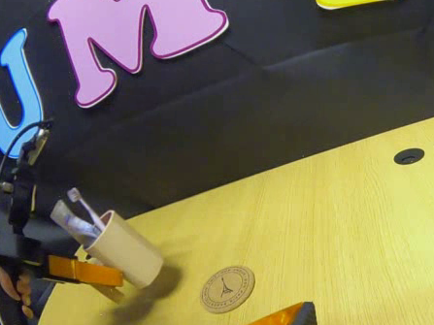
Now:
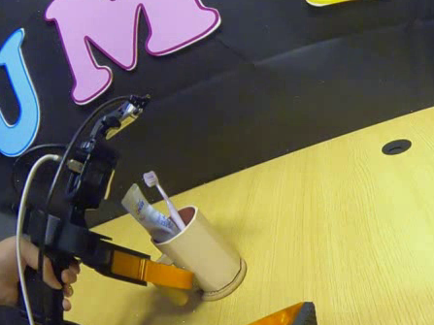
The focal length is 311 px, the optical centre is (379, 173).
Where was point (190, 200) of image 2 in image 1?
[194, 205]
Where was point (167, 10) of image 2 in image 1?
[173, 11]
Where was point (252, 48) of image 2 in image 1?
[262, 51]
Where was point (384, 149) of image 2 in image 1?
[397, 158]
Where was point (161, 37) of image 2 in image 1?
[167, 39]
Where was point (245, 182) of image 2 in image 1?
[253, 189]
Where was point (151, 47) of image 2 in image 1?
[157, 49]
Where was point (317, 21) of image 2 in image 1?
[328, 25]
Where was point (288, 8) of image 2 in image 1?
[299, 11]
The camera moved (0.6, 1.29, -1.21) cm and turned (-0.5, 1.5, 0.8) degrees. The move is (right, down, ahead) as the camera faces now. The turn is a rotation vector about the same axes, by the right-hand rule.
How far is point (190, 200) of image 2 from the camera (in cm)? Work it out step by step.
In image 1: (194, 205)
Lens distortion: too large to triangulate
Depth ≈ 59.4 cm
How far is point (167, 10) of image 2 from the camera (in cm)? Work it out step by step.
In image 1: (173, 11)
Lens distortion: too large to triangulate
Depth ≈ 38.3 cm
